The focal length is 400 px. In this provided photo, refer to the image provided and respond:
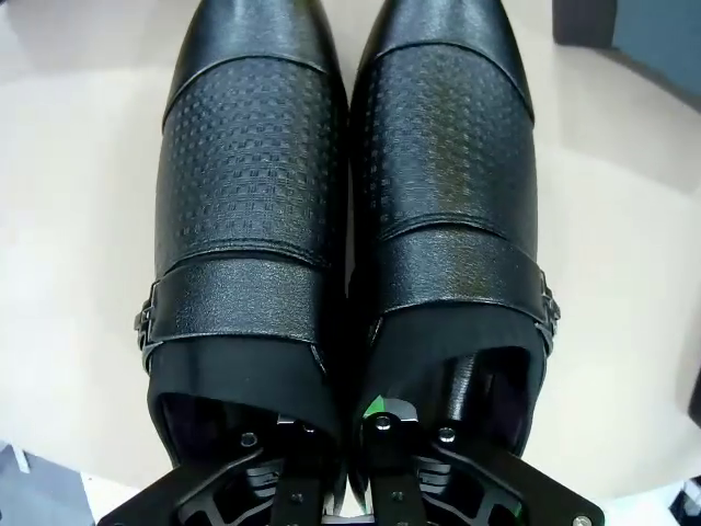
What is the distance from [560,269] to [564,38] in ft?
0.510

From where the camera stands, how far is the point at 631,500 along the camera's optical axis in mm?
326

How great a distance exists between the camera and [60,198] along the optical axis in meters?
0.208

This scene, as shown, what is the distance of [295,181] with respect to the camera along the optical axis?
124mm

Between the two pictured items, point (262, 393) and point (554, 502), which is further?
point (262, 393)

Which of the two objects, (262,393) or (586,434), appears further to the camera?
(586,434)

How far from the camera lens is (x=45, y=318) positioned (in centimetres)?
22.4

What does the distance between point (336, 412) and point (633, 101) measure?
0.295 m

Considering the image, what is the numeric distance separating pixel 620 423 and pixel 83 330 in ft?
1.467

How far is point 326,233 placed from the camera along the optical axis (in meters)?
0.129

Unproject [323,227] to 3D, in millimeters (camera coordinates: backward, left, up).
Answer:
(-129, 9, 14)

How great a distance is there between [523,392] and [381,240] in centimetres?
6.8

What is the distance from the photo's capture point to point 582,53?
214mm

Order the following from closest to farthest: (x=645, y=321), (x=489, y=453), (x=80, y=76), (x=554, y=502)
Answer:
1. (x=554, y=502)
2. (x=489, y=453)
3. (x=80, y=76)
4. (x=645, y=321)

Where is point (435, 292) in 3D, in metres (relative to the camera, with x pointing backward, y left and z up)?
(-0.111, -0.024, -0.007)

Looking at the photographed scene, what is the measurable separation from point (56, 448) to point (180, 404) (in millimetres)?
262

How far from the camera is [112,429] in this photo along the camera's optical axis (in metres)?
0.245

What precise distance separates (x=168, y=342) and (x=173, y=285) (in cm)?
1.8

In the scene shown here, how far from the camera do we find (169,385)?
105 mm

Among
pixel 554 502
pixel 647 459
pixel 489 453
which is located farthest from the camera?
pixel 647 459

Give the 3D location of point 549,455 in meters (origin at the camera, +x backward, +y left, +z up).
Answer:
(-0.283, -0.170, -0.159)

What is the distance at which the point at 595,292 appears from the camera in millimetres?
253

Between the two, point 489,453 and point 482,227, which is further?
point 482,227
